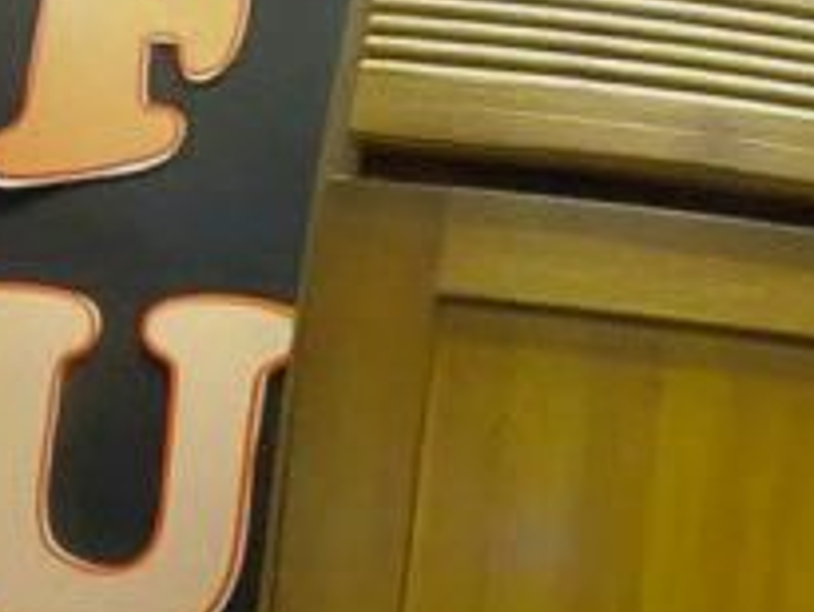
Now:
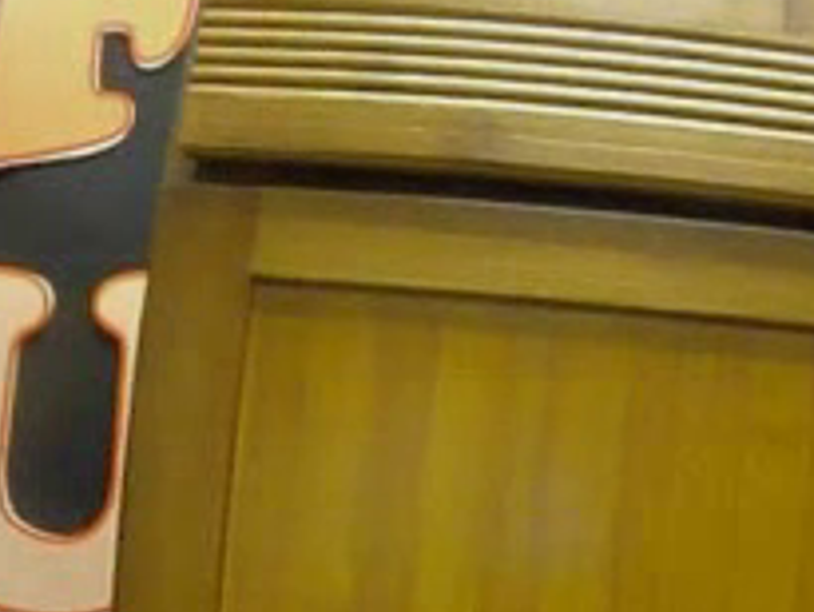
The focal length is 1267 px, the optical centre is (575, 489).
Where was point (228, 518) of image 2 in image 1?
[408, 564]
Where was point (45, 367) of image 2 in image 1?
[90, 393]
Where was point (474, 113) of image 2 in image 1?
[703, 110]
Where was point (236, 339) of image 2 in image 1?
[418, 365]
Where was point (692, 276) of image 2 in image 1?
out of view
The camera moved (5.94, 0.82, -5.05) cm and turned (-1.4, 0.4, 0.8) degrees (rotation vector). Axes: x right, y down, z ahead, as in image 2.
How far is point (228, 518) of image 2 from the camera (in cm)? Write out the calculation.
In image 1: (408, 564)
Lens distortion: too large to triangulate
Estimated depth ~ 35.9 cm
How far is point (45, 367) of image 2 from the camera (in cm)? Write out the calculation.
In image 1: (90, 393)
Lens distortion: too large to triangulate
Estimated depth ~ 90.0 cm
